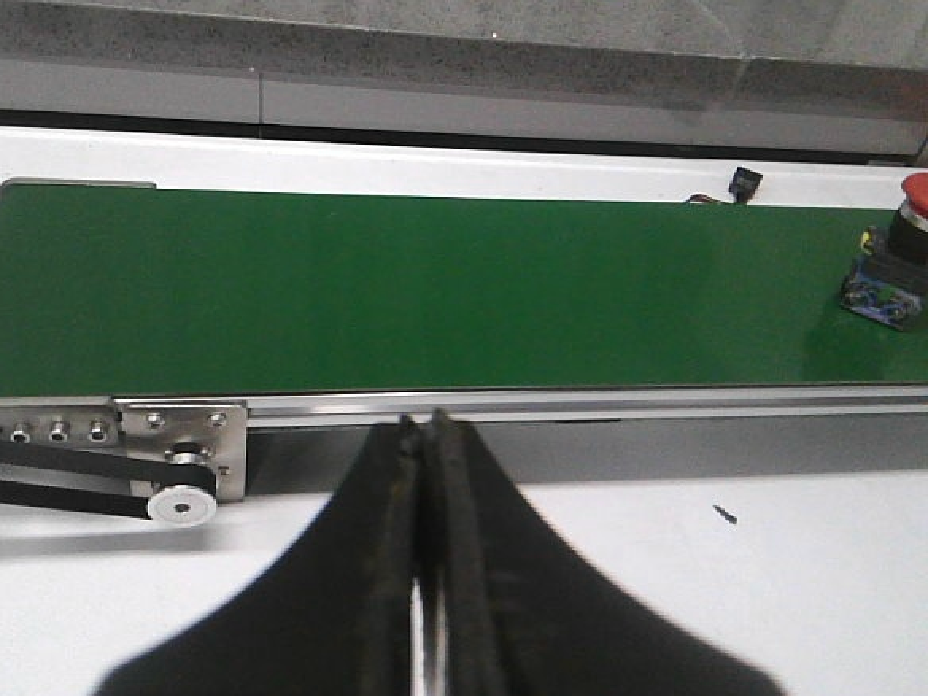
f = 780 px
Operator: Can you see if the green conveyor belt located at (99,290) is left of the fingertips?
Robot: yes
Operator: how far ahead of the gripper tips is the green conveyor belt along its axis
(Unit: centimeters)
Robot: 24.9 centimetres
